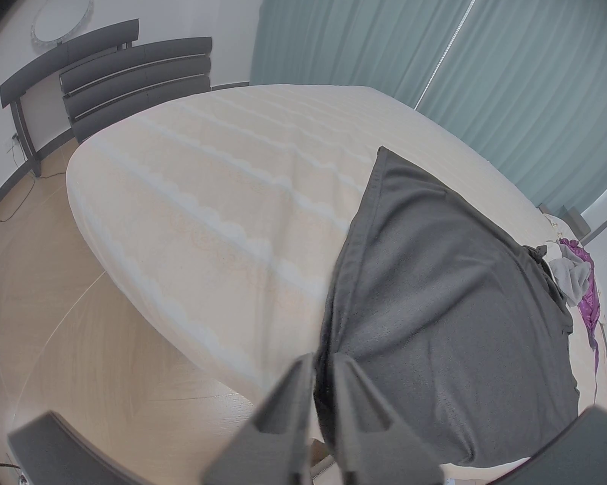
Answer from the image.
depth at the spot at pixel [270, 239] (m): 0.164
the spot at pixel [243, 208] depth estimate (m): 0.178
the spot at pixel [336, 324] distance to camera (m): 0.123
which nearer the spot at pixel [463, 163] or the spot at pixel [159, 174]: spot at pixel [159, 174]
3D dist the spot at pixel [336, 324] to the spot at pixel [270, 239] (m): 0.086
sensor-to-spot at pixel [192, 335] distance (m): 0.114
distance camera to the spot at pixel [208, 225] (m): 0.161
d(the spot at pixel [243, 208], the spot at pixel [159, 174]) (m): 0.112
